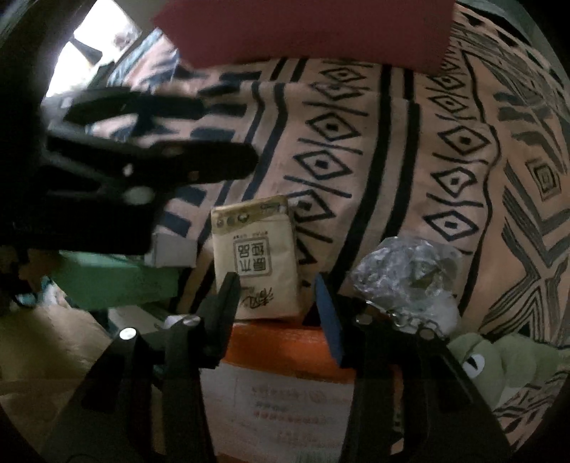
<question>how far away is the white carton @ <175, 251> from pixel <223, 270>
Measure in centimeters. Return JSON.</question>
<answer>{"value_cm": 4.2}</answer>
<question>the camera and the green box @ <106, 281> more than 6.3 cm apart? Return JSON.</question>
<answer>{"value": true}</answer>
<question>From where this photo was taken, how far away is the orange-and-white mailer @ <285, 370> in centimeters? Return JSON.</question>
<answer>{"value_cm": 7.9}</answer>
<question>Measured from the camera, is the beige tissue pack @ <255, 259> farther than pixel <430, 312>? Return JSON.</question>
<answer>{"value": true}</answer>
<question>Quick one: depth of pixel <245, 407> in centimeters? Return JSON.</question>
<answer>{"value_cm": 7.7}</answer>
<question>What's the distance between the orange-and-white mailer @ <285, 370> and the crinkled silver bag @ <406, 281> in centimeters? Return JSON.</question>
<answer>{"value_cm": 7.4}</answer>
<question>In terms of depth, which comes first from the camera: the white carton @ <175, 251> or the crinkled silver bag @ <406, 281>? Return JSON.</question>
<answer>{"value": "crinkled silver bag"}</answer>
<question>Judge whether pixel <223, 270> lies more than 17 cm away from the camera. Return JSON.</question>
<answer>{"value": false}</answer>
